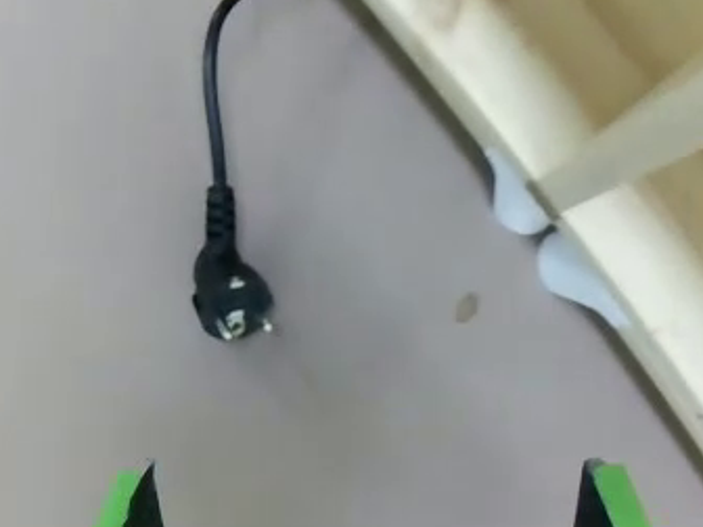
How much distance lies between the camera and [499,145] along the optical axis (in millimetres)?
324

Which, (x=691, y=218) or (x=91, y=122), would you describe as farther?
(x=91, y=122)

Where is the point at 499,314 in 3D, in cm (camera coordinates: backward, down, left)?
(-37.9, 2.6, -7.5)

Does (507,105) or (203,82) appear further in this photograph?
(203,82)

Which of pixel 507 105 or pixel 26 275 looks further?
pixel 26 275

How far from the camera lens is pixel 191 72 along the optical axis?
0.38 meters

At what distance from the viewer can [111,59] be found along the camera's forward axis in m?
0.38

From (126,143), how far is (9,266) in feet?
0.29

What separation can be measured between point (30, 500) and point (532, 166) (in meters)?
0.29

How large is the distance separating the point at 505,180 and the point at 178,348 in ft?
0.58

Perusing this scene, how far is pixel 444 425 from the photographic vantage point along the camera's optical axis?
0.37 meters

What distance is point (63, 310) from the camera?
0.36 metres

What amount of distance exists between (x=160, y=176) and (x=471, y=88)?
16.1cm

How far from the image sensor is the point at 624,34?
0.33 metres

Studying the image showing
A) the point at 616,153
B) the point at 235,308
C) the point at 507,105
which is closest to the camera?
the point at 616,153

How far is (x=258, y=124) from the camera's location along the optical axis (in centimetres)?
37.9

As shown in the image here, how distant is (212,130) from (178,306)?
0.287 feet

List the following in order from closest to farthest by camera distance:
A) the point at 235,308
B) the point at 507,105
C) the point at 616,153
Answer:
the point at 616,153
the point at 507,105
the point at 235,308

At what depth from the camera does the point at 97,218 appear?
1.203ft

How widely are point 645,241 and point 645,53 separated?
0.09m

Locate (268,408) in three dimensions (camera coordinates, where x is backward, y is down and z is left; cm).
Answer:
(-36.5, 7.1, 4.0)

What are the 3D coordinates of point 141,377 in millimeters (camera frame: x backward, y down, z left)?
(-361, 56, 103)

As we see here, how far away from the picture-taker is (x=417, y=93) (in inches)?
15.25
